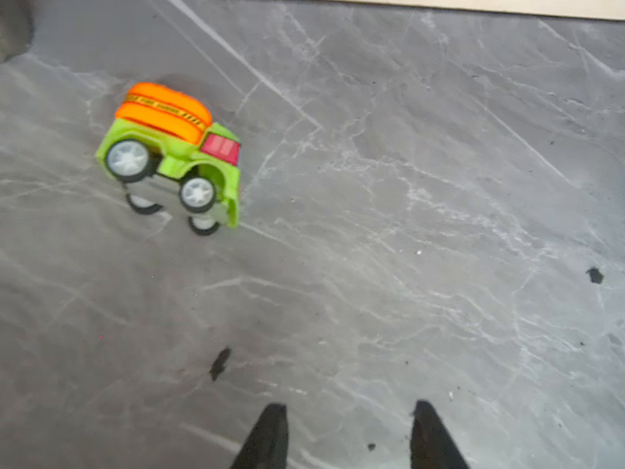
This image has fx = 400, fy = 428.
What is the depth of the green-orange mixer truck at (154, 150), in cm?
12.4
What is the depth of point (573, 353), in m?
0.17
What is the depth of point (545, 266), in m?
0.18
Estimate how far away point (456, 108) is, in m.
0.20
